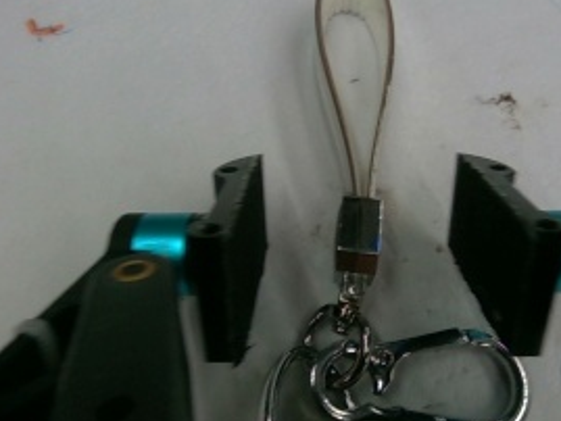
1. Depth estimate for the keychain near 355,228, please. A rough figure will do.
It's roughly 9 centimetres from the lens.
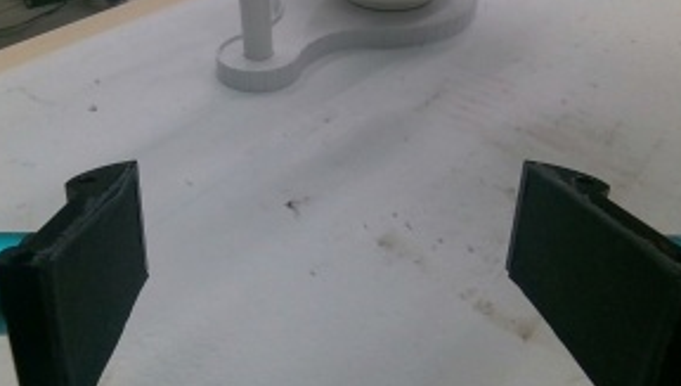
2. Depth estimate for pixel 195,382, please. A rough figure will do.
It's roughly 19 centimetres from the lens.
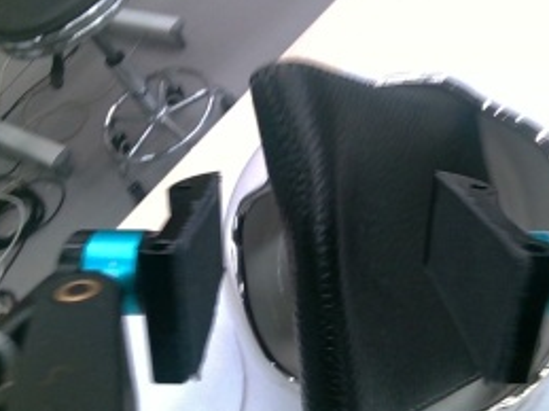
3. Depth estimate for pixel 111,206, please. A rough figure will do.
It's roughly 125 centimetres from the lens.
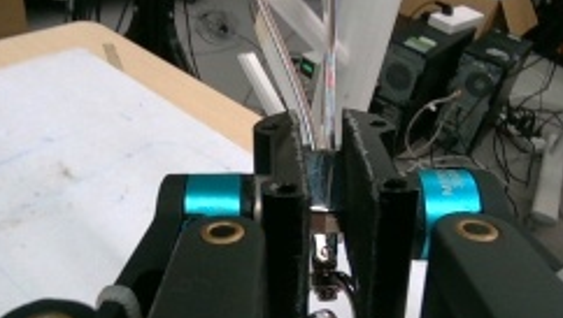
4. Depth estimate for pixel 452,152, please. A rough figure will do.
It's roughly 166 centimetres from the lens.
